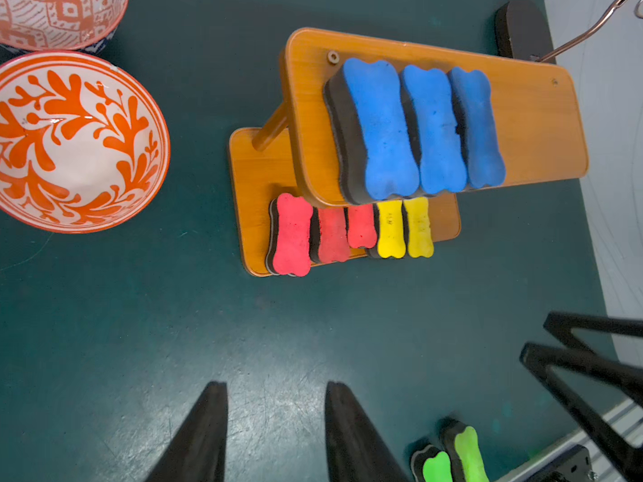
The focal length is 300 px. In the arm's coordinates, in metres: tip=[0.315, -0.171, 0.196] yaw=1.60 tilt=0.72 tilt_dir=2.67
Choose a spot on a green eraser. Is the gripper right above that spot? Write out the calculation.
Green eraser: at (436, 466)
Going straight down, the gripper lands at: (194, 323)
Error right in the image: about 0.256 m
Error up in the image: about -0.151 m
Image right, in the arm's axes = (cos(yaw), sin(yaw)) = (cos(1.60), sin(1.60)) = (-0.029, 1.000)
Image up, in the arm's axes = (-sin(yaw), cos(yaw)) = (-1.000, -0.029)
Move = error right * image right + error up * image up = 0.256 * (-0.029, 1.000) + (-0.151) * (-1.000, -0.029) = (0.144, 0.260) m
Goal = tip + move = (0.315, -0.171) + (0.144, 0.260) = (0.459, 0.089) m
Distance to move = sqrt(0.144^2 + 0.260^2) = 0.297 m
Lined up (within 0.02 m)? 0.297 >= 0.02, so no
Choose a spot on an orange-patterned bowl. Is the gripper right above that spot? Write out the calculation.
Orange-patterned bowl: at (64, 132)
Going straight down, the gripper lands at: (194, 323)
Error right in the image: about -0.103 m
Error up in the image: about 0.139 m
Image right, in the arm's axes = (cos(yaw), sin(yaw)) = (cos(1.60), sin(1.60)) = (-0.029, 1.000)
Image up, in the arm's axes = (-sin(yaw), cos(yaw)) = (-1.000, -0.029)
Move = error right * image right + error up * image up = -0.103 * (-0.029, 1.000) + 0.139 * (-1.000, -0.029) = (-0.136, -0.107) m
Goal = tip + move = (0.315, -0.171) + (-0.136, -0.107) = (0.179, -0.278) m
Distance to move = sqrt((-0.136)^2 + (-0.107)^2) = 0.173 m
Lined up (within 0.02 m)? 0.173 >= 0.02, so no
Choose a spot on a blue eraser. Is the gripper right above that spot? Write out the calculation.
Blue eraser: at (427, 102)
Going straight down, the gripper lands at: (194, 323)
Error right in the image: about 0.102 m
Error up in the image: about 0.128 m
Image right, in the arm's axes = (cos(yaw), sin(yaw)) = (cos(1.60), sin(1.60)) = (-0.029, 1.000)
Image up, in the arm's axes = (-sin(yaw), cos(yaw)) = (-1.000, -0.029)
Move = error right * image right + error up * image up = 0.102 * (-0.029, 1.000) + 0.128 * (-1.000, -0.029) = (-0.131, 0.098) m
Goal = tip + move = (0.315, -0.171) + (-0.131, 0.098) = (0.184, -0.073) m
Distance to move = sqrt((-0.131)^2 + 0.098^2) = 0.164 m
Lined up (within 0.02 m)? 0.164 >= 0.02, so no
